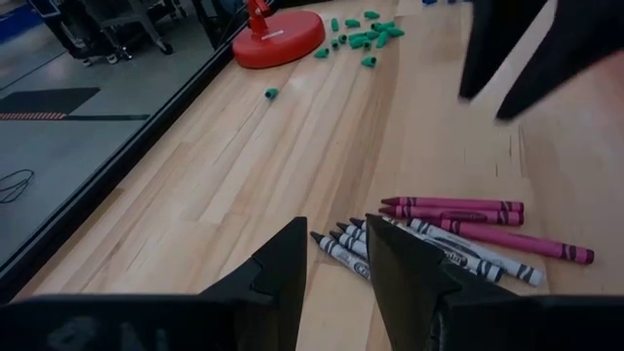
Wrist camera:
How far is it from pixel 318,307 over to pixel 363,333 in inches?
About 1.2 inches.
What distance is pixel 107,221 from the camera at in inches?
About 11.9 inches.
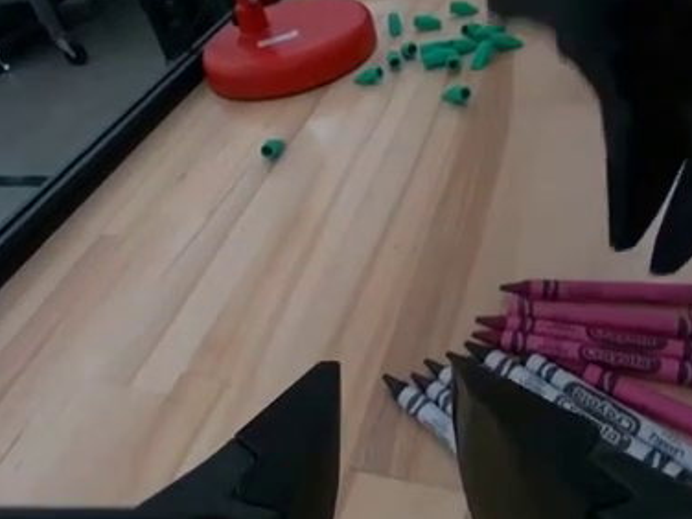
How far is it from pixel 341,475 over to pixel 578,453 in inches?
About 6.3 inches.
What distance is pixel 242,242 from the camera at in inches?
About 13.3 inches.
